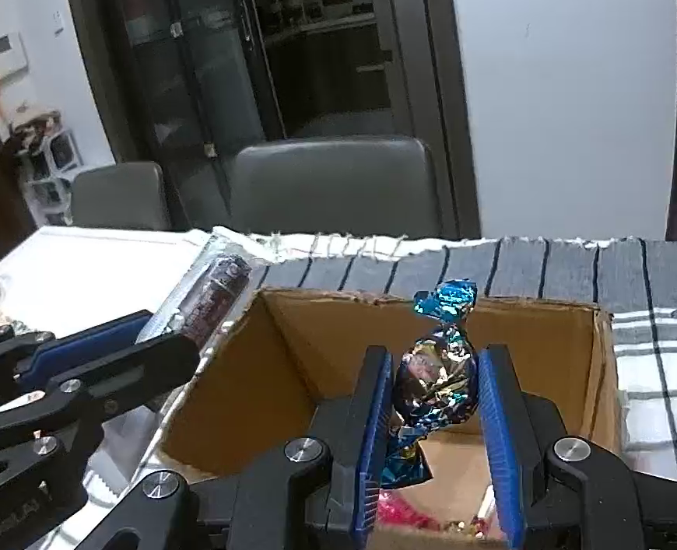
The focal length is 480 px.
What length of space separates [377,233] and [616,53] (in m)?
0.850

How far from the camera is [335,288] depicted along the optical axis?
58.7 cm

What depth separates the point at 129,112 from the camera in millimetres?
1948

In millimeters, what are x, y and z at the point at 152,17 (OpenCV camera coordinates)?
(-782, -968, 1598)

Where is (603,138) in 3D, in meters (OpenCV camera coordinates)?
(0.712, -0.369, 1.121)

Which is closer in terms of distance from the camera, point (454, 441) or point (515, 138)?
point (454, 441)

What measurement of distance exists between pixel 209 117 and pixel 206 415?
1.710 m

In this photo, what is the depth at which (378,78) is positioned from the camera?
322.6cm

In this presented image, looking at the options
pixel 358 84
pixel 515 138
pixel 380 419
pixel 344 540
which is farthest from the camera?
pixel 358 84

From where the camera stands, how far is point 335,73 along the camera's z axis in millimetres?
3341

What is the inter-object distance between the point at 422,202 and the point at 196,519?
24.14 inches

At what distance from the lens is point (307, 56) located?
10.945 ft

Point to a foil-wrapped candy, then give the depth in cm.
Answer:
(438, 379), 11.5 cm

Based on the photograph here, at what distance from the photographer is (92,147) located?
1.997 m

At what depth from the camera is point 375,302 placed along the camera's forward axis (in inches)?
11.96

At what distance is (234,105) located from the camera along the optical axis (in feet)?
5.582

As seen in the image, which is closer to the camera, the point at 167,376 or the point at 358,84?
the point at 167,376

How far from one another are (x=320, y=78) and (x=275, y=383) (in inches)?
134.74
